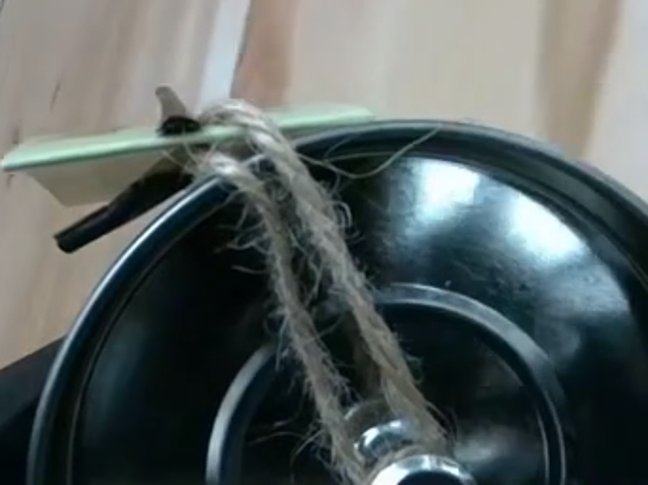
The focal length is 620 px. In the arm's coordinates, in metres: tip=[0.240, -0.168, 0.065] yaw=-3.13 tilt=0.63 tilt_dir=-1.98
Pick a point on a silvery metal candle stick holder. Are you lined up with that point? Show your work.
Silvery metal candle stick holder: at (482, 398)
Where the gripper would land if lowered vertically: (352, 355)
Offset right in the picture ≈ 0.002 m
Offset up in the picture ≈ -0.007 m
Picture right, in the arm's axes = (cos(yaw), sin(yaw)) = (cos(-3.13), sin(-3.13)) = (-1.000, -0.012)
Picture up, in the arm's axes = (-sin(yaw), cos(yaw)) = (0.012, -1.000)
Move = offset right × picture right + offset up × picture up = 0.002 × (-1.000, -0.012) + (-0.007) × (0.012, -1.000) = (-0.002, 0.007) m
Target = tip + move = (0.240, -0.168) + (-0.002, 0.007) = (0.238, -0.161) m
Length of the move = √((-0.002)² + 0.007²) = 0.007 m
Lined up (within 0.02 m)? 0.007 < 0.02, so yes
